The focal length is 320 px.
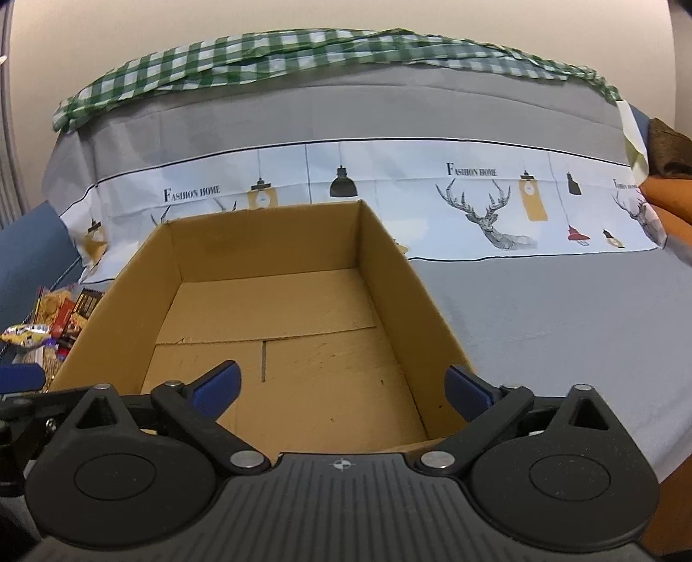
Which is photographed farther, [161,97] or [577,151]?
[577,151]

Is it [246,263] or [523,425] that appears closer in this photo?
[523,425]

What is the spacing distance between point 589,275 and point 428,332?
1.619 feet

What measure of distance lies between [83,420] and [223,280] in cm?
41.1

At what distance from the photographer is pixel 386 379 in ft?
0.968

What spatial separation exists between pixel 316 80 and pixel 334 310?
503 millimetres

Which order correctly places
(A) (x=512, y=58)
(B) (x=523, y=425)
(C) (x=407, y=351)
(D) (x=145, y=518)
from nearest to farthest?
(D) (x=145, y=518), (B) (x=523, y=425), (C) (x=407, y=351), (A) (x=512, y=58)

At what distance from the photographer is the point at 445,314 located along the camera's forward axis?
0.422 m

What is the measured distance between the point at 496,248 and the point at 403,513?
0.616 meters

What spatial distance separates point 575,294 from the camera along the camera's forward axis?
447 mm

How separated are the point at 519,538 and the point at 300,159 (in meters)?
0.673

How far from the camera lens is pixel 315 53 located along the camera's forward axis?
550 millimetres

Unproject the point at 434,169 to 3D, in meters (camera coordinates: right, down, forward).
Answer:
(0.200, -0.264, 0.651)

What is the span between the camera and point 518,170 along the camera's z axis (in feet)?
2.168

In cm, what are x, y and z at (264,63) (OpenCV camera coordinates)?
(-16.3, -47.2, 53.8)

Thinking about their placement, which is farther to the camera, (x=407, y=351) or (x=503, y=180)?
(x=503, y=180)

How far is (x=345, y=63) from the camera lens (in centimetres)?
56.1

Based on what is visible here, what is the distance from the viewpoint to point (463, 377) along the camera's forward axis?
11.6 cm

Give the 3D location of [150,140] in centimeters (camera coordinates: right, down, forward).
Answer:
(-41.9, -32.6, 55.7)

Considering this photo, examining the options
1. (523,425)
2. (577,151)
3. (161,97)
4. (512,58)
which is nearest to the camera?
(523,425)

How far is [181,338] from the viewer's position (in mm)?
352

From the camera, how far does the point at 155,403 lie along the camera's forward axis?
8.0 cm

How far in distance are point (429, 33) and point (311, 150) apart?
48.3 cm
